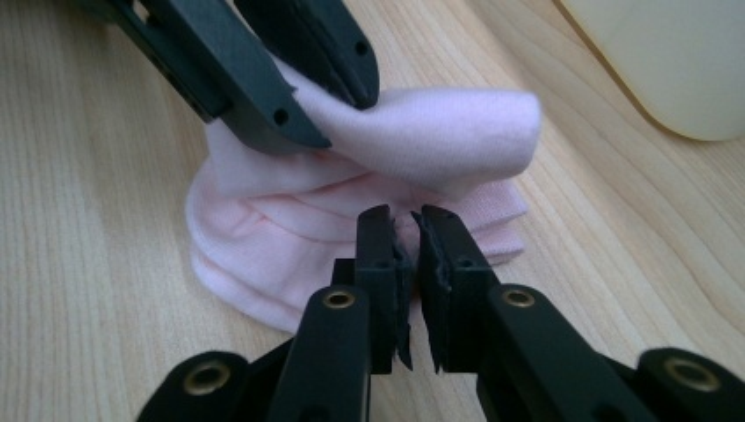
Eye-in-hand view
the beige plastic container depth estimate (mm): 135
